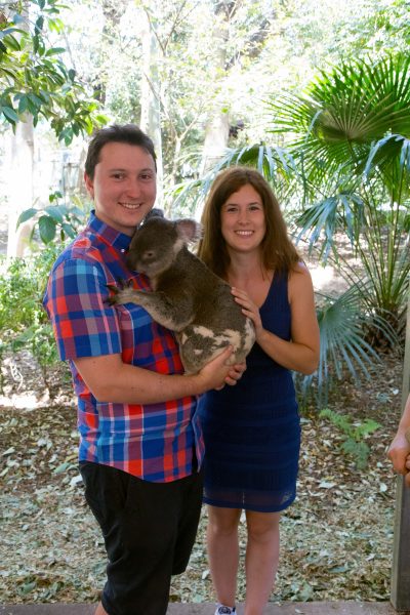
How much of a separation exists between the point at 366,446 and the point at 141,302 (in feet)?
8.92

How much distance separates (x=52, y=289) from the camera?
4.84 feet

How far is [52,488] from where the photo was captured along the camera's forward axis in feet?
11.8

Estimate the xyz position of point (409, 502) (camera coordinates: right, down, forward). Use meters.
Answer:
(0.78, 0.74, 2.16)

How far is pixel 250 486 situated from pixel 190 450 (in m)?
0.39

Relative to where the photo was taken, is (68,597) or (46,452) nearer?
(68,597)

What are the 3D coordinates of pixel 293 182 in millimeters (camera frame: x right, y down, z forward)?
(644, -904, 4133)

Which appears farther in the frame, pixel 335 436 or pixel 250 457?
pixel 335 436

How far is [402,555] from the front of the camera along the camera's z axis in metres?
2.23

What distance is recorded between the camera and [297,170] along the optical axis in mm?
3604

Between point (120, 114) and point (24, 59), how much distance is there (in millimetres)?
10516

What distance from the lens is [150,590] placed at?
1627mm

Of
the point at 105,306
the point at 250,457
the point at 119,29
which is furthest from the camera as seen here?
the point at 119,29

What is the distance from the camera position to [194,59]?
8.99 m

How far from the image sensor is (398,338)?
4.85 metres

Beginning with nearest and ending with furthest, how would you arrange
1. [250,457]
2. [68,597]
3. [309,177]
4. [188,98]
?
[250,457]
[68,597]
[309,177]
[188,98]

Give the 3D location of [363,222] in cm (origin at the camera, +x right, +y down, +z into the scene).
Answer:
(108, -58, 389)

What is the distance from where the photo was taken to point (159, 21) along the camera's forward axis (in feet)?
28.6

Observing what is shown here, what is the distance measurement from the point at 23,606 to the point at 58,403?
2276 millimetres

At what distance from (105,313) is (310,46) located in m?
10.6

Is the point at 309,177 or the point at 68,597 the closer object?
the point at 68,597

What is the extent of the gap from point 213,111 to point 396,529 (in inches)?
336

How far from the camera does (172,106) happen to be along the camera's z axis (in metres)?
10.2
